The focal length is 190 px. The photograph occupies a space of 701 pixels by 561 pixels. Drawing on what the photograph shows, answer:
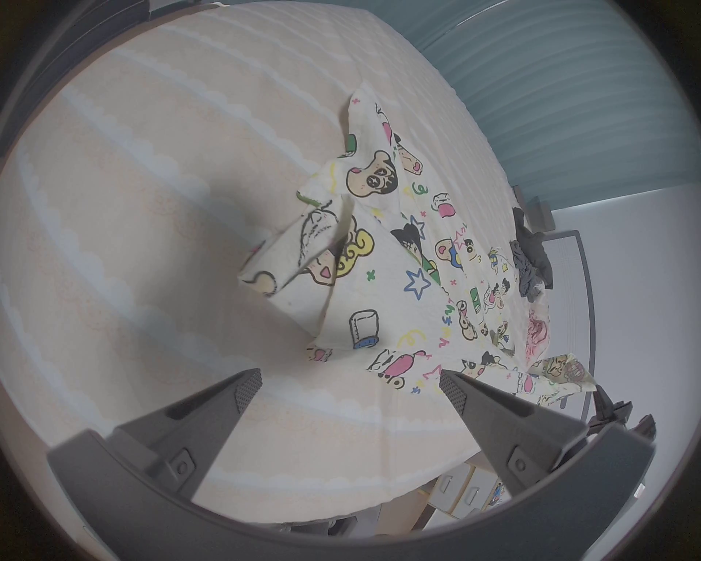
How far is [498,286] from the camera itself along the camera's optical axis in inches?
13.67

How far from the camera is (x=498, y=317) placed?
0.34 meters

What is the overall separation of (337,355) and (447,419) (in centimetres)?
22.9

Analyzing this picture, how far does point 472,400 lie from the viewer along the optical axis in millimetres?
62

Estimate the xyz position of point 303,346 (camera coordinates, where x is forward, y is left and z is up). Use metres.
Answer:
(0.123, 0.031, -0.045)

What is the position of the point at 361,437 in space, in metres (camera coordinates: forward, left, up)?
(0.138, -0.010, -0.140)

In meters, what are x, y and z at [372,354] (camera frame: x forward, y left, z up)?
(0.136, -0.017, -0.056)

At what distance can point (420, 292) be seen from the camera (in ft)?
0.47

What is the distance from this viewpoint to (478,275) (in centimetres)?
29.8

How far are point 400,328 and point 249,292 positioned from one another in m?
0.11

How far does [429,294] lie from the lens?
148 millimetres

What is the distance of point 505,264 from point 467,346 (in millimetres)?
346

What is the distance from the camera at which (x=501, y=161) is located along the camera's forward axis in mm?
1086

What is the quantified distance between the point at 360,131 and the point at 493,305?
1.275 feet

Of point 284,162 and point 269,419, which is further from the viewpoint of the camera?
point 284,162

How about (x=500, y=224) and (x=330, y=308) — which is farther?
(x=500, y=224)

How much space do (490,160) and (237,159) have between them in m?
1.04

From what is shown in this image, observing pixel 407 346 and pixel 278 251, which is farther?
pixel 407 346

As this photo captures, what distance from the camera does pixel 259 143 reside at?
4.71 inches

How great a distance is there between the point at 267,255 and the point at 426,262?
165 millimetres

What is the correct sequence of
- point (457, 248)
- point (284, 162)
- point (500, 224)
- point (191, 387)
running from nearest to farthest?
1. point (191, 387)
2. point (284, 162)
3. point (457, 248)
4. point (500, 224)

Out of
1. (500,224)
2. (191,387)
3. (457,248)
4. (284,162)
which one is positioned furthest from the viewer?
(500,224)

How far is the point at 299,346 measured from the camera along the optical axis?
4.76 inches
